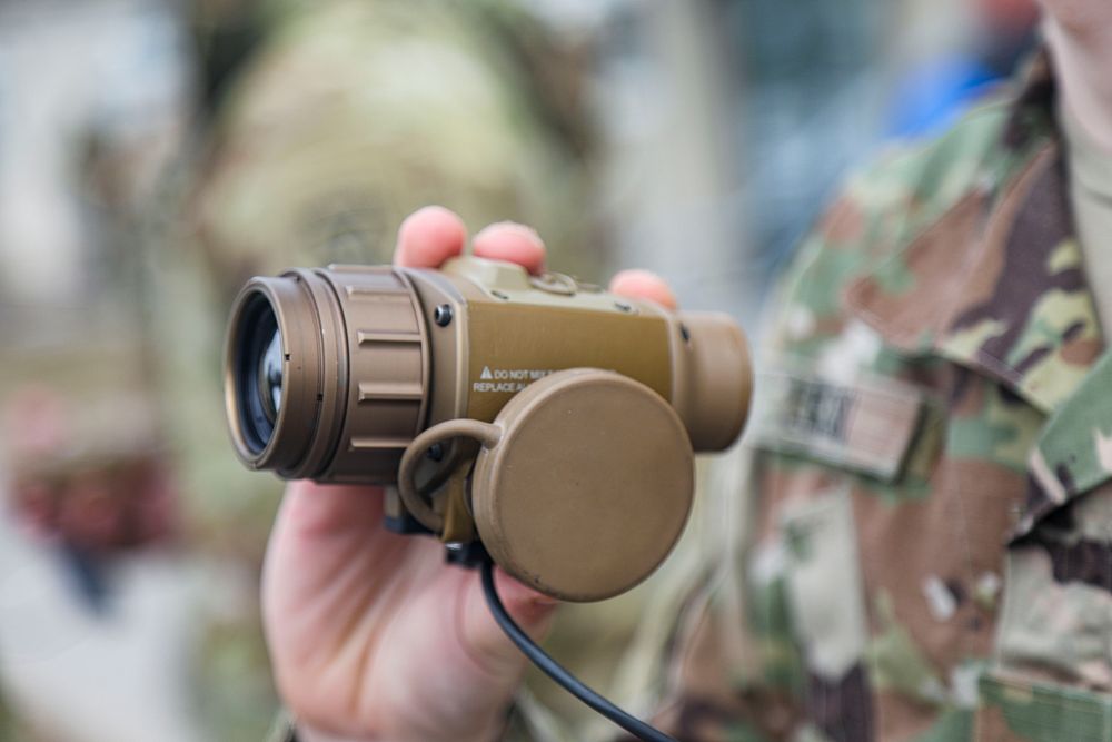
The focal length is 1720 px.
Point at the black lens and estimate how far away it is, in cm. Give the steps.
Position in the image: (258, 373)
Endpoints: (257, 453), (259, 294)
Size in pixels = √((259 − 257)² + (453 − 294)²) = 159 px
Real size ≈ 4.1 cm
Depth = focal length × real size ÷ size in pixels = 1720 × 4.1 ÷ 159 = 44.4 cm
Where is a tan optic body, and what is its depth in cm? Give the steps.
Position in the image: (460, 369)
Endpoints: (225, 369), (750, 374)
Size in pixels = √((750 − 225)² + (374 − 369)²) = 525 px
Real size ≈ 13.0 cm
Depth = focal length × real size ÷ size in pixels = 1720 × 13.0 ÷ 525 = 42.6 cm
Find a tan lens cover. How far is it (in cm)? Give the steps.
Position in the image: (583, 485)
Endpoints: (532, 585), (634, 381)
Size in pixels = √((634 − 532)² + (585 − 381)²) = 228 px
Real size ≈ 5.6 cm
Depth = focal length × real size ÷ size in pixels = 1720 × 5.6 ÷ 228 = 42.2 cm
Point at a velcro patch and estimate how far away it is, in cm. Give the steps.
Position in the image: (840, 419)
Endpoints: (757, 411), (913, 431)
Size in pixels = √((913 − 757)² + (431 − 411)²) = 157 px
Real size ≈ 5.1 cm
Depth = focal length × real size ÷ size in pixels = 1720 × 5.1 ÷ 157 = 55.9 cm
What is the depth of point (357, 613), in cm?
50.2
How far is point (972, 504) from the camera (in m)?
0.511
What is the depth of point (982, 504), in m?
0.510
